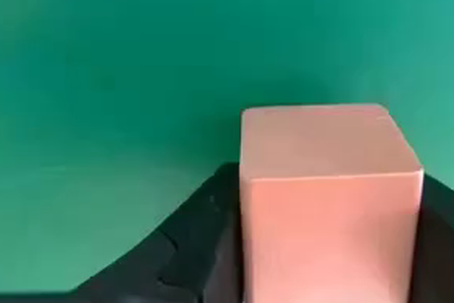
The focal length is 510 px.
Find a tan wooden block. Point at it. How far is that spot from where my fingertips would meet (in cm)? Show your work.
Where the fingertips would meet: at (315, 189), depth: about 11.0 cm
Tan wooden block: at (327, 212), depth: about 8.1 cm
Forward = object depth - fingertip depth = 8.1 - 11.0 = -2.9 cm
Right of the fingertips: about -0.1 cm
Down from the fingertips: about -0.1 cm
Distance = sqrt(forward^2 + right^2 + down^2) = sqrt((-2.9)^2 + (-0.1)^2 + (-0.1)^2) = 2.9 cm
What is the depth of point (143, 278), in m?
0.060
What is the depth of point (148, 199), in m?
0.125
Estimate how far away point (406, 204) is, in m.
0.081
